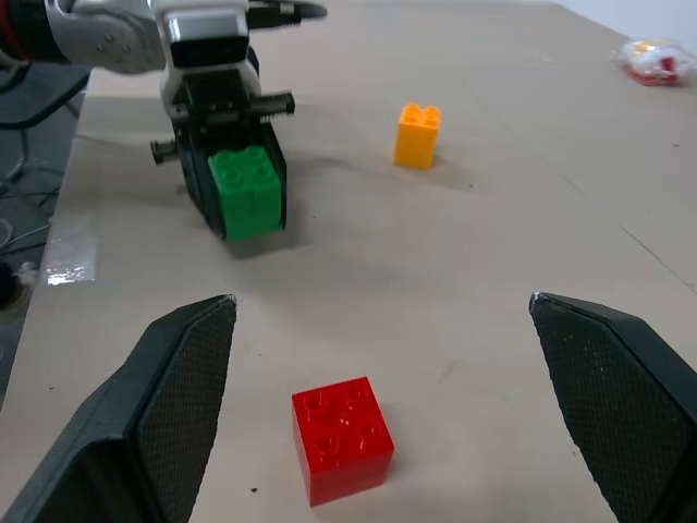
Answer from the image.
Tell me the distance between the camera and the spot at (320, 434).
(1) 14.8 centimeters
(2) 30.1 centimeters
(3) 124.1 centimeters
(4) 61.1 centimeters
1
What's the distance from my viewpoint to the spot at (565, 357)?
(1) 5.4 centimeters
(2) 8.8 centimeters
2
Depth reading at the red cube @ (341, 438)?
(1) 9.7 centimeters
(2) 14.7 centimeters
2
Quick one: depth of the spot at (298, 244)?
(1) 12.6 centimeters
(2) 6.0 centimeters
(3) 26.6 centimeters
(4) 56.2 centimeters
3
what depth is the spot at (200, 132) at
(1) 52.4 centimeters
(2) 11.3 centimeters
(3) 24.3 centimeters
3
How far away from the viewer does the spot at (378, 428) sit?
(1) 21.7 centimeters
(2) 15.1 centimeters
2
